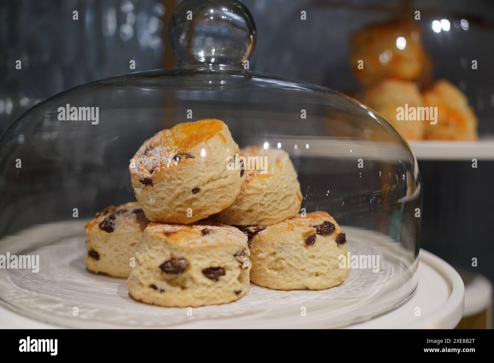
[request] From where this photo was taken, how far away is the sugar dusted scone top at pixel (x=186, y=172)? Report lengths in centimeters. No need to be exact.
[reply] Seen from the camera, the sugar dusted scone top at pixel (x=186, y=172) lies at a depth of 35 cm.
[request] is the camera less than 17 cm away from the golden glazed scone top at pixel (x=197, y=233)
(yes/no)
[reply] no
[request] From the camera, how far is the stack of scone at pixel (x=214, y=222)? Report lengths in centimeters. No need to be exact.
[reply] The estimated depth of the stack of scone at pixel (x=214, y=222) from the camera is 37 cm.
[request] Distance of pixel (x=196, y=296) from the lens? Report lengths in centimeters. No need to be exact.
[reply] Relative to the camera, pixel (x=196, y=296) sits at a depth of 34 cm.
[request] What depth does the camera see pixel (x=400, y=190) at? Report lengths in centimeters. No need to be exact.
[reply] Pixel (x=400, y=190) appears at a camera distance of 39 cm.
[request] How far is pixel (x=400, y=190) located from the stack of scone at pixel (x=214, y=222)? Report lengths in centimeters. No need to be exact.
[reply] Taking depth into account, pixel (x=400, y=190) and the stack of scone at pixel (x=214, y=222) are 11 cm apart.
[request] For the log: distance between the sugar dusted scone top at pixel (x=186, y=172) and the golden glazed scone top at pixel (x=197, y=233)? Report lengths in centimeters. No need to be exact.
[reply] Measured point to point, the sugar dusted scone top at pixel (x=186, y=172) and the golden glazed scone top at pixel (x=197, y=233) are 3 cm apart.
